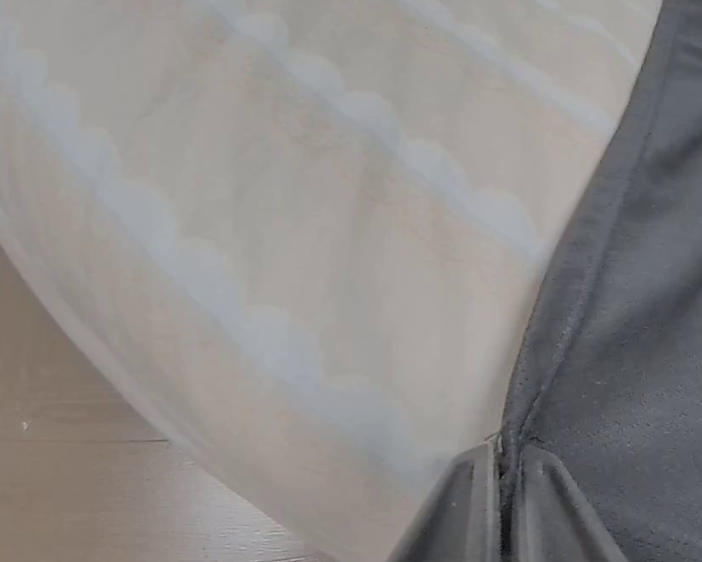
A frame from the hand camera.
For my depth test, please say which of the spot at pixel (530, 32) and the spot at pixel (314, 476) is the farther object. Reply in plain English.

The more distant is the spot at pixel (530, 32).

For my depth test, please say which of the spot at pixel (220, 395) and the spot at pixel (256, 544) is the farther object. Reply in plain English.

The more distant is the spot at pixel (256, 544).

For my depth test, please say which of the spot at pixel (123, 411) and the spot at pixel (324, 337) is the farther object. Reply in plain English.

The more distant is the spot at pixel (123, 411).

